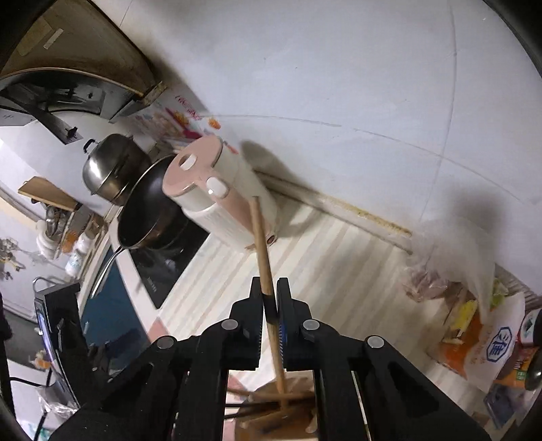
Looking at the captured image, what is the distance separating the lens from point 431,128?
0.136 m

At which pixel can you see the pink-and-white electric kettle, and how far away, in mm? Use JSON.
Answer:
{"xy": [220, 197], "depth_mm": 284}

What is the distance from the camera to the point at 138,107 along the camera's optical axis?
0.310 m

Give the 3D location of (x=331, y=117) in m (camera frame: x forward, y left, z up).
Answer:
(0.216, -0.069, 0.129)

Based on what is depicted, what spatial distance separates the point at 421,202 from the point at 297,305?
0.793 feet

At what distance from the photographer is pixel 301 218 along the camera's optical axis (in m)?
0.471

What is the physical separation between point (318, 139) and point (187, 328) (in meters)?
0.517

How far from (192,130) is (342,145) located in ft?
1.482

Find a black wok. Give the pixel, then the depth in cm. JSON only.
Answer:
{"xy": [146, 204], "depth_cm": 64.6}

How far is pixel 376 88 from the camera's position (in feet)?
0.468

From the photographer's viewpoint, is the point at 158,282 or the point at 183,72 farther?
the point at 158,282

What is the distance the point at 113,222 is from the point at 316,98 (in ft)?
4.135

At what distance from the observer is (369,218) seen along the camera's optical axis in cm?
36.2

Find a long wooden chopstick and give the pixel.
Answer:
(263,244)

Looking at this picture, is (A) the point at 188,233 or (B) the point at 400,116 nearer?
(B) the point at 400,116

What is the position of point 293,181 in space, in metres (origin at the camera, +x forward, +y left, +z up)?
(0.454, -0.046, 0.101)

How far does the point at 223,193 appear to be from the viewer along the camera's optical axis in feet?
0.928

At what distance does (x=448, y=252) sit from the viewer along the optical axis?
0.758ft

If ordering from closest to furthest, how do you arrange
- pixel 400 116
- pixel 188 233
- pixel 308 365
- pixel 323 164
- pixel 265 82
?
pixel 308 365 → pixel 400 116 → pixel 265 82 → pixel 323 164 → pixel 188 233

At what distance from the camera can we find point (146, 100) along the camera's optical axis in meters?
0.278
